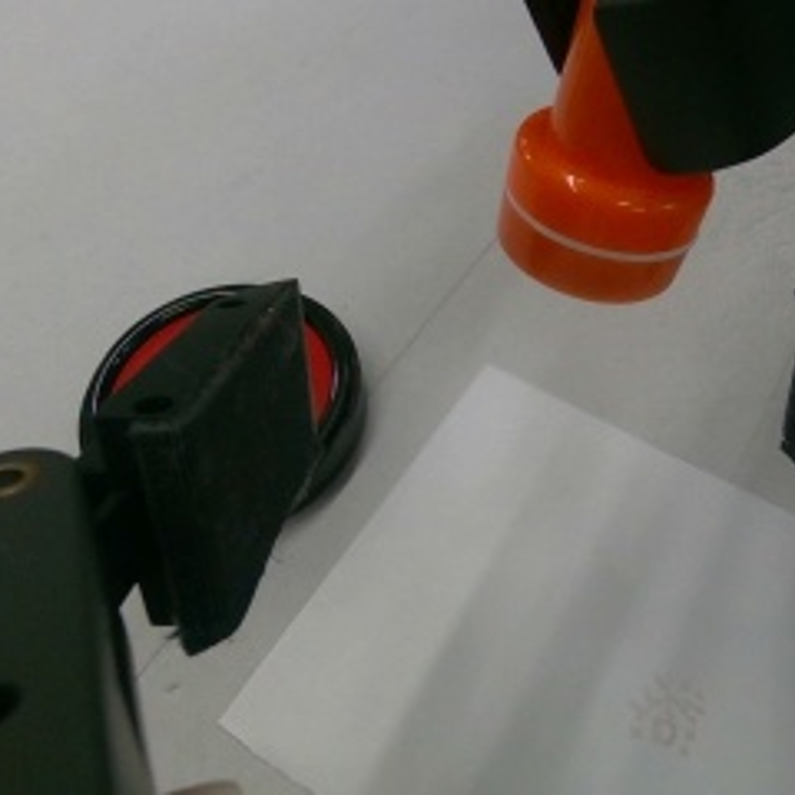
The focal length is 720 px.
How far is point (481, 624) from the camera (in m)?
0.158
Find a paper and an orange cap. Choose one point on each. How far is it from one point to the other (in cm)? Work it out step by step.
Paper: pixel (584, 627), depth ≈ 15.7 cm
Orange cap: pixel (597, 216), depth ≈ 8.3 cm
Offset in the image plane ≈ 7.2 cm
Depth offset = 15.7 - 8.3 = 7.4 cm
Total distance = √(offset in the image plane² + depth offset²) = √(7.2² + 7.4²) = 10.3 cm
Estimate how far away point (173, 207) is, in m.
0.231
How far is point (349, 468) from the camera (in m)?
0.180
